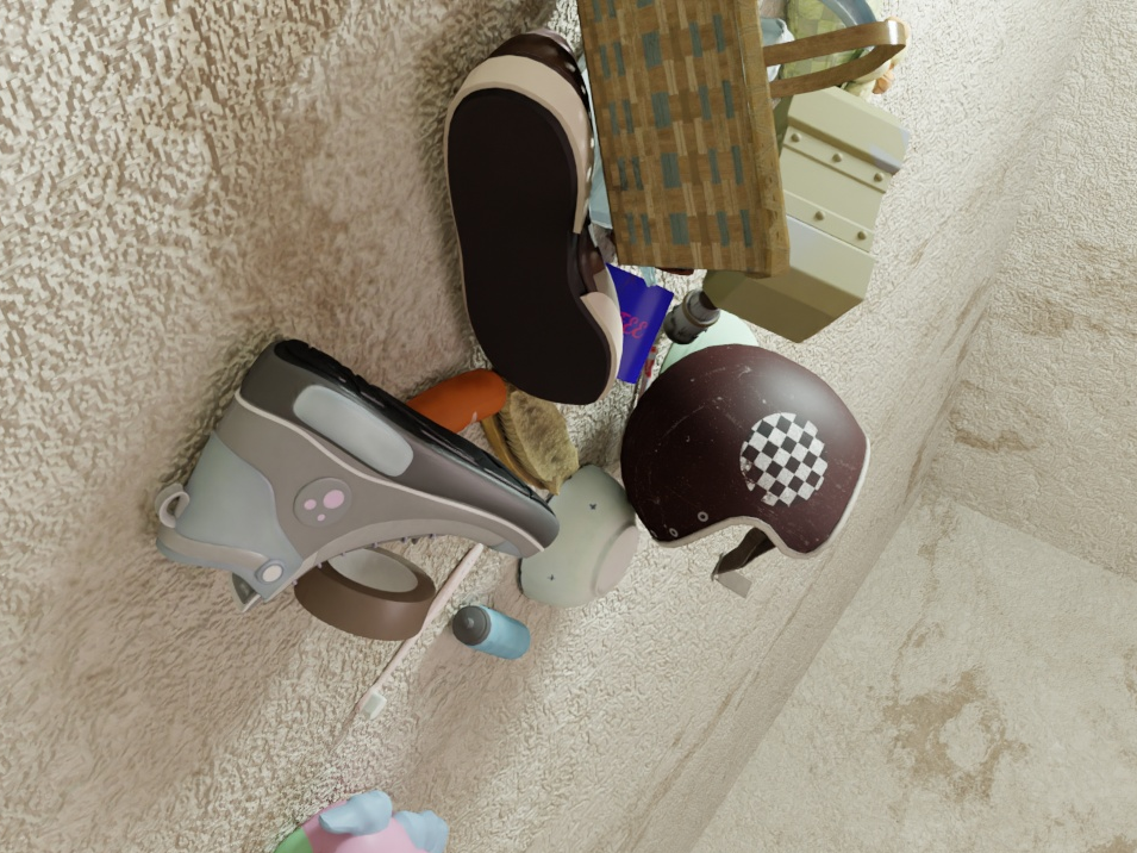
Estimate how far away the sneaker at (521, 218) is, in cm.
76.6
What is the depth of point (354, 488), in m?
0.644
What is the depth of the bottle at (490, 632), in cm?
104.4
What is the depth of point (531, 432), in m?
0.912
